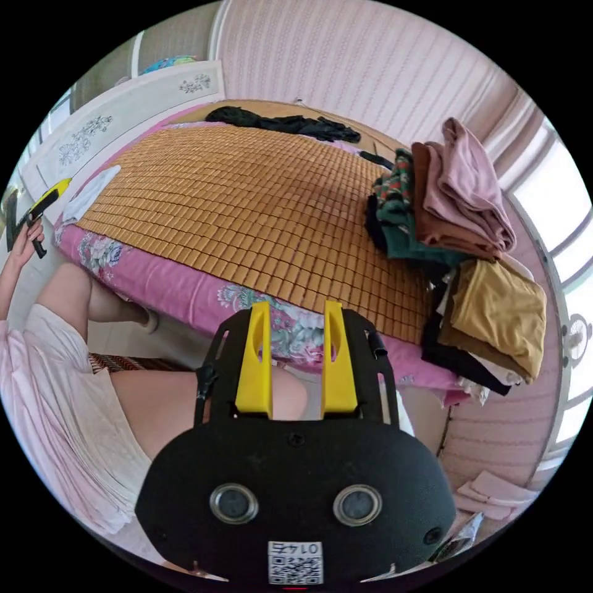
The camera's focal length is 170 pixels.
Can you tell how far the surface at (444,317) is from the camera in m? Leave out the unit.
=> 0.287
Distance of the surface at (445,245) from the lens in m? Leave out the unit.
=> 0.248
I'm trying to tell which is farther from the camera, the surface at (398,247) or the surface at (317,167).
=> surface at (317,167)
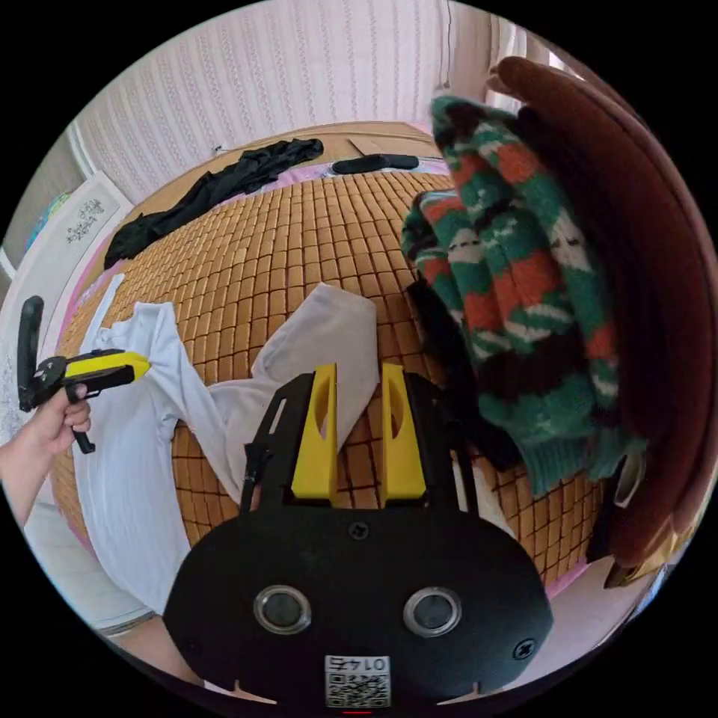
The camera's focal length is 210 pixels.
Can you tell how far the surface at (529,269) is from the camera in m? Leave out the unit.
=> 0.077
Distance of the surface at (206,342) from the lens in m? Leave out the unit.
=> 0.228
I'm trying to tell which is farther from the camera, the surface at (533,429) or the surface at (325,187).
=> surface at (325,187)
